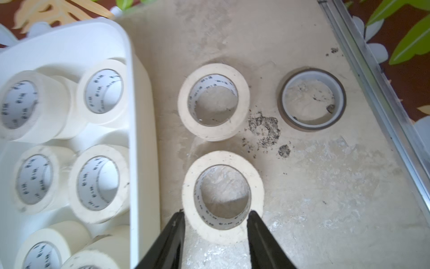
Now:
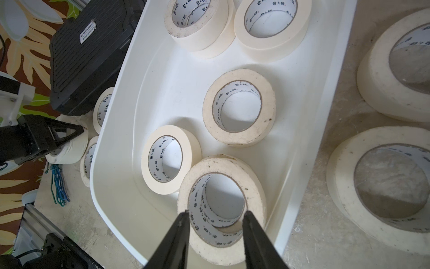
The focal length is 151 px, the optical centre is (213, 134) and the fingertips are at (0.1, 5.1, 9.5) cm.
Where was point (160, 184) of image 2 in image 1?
out of view
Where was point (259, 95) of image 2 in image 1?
[114, 165]
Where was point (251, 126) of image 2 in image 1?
[116, 196]
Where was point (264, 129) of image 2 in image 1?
[126, 194]
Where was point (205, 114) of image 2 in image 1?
[72, 203]
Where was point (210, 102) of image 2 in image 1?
[73, 188]
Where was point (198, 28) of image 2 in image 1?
[31, 126]
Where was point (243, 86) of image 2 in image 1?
[104, 158]
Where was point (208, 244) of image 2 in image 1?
out of view
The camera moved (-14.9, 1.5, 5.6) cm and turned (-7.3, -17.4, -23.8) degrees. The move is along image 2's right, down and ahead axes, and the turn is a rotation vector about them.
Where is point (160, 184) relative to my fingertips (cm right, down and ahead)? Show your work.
Same point in image 1: out of view, so can't triangulate
Depth ≈ 26.9 cm
Right of the camera ≈ -9.4 cm
Down from the camera ≈ 8.4 cm
Offset = (right, down, depth) − fingertips = (-9.4, 8.4, 26.9) − (0.1, 5.1, 9.5) = (-9.5, 3.3, 17.4) cm
Between the fingers? no
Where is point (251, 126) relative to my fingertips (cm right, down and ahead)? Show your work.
Same point in image 1: (116, 196)
Lens distortion: small
Corrected for the turn = (116, 196) rotated by (7.3, 17.4, 23.8) degrees = (162, 140)
Shift in x = 162 − 251 = -89 px
Pixels from centre = 162 − 213 = -51 px
Depth = (focal length × move right − pixels from centre × move ahead) / shift = (151 × (-14.9) − (-51) × 5.6) / (-89) = (-2249.9 − (-285.6)) / (-89) = -1964.3 / (-89) = 22.1 cm
Right of the camera ≈ 5.5 cm
Down from the camera ≈ -1.0 cm
Offset = (right, down, depth) − fingertips = (5.5, -1.0, 22.1) − (0.1, 5.1, 9.5) = (5.4, -6.1, 12.6) cm
Between the fingers? no
